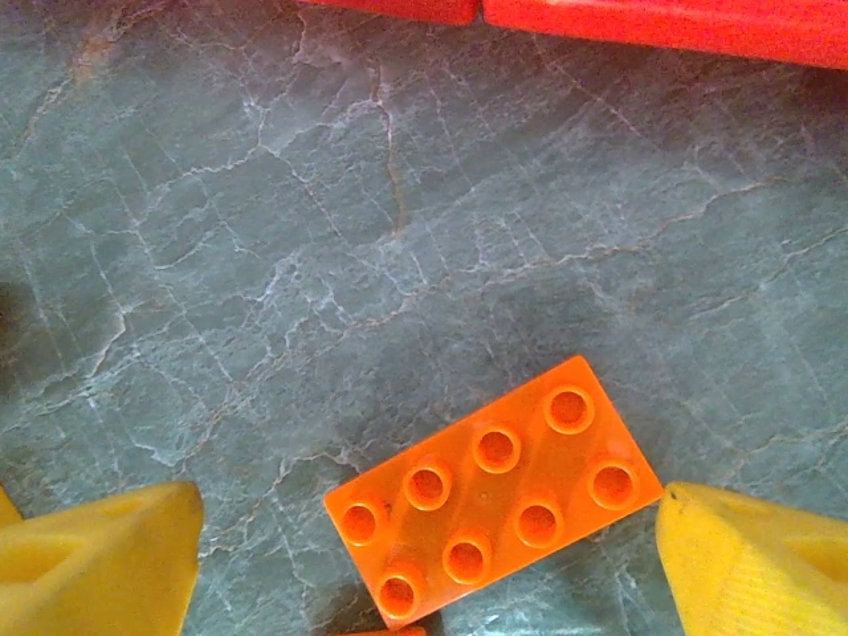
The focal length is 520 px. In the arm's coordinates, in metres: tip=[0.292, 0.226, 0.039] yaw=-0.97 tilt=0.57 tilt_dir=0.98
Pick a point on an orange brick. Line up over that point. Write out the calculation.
Orange brick: pixel (493, 484)
Going straight down, the gripper lands at: (442, 494)
Gap right in the image ≈ 0.010 m
Gap up in the image ≈ 0.002 m
Image right, in the arm's axes = (cos(yaw), sin(yaw)) = (cos(-0.97), sin(-0.97)) = (0.565, -0.825)
Image up, in the arm's axes = (-sin(yaw), cos(yaw)) = (0.825, 0.565)
Move = gap right × image right + gap up × image up = 0.010 × (0.565, -0.825) + 0.002 × (0.825, 0.565) = (0.007, -0.007) m
Goal = tip + move = (0.292, 0.226) + (0.007, -0.007) = (0.299, 0.219) m
Distance to move = √(0.007² + (-0.007)²) = 0.010 m
Lined up already (within 0.02 m)? 0.010 < 0.02, so yes
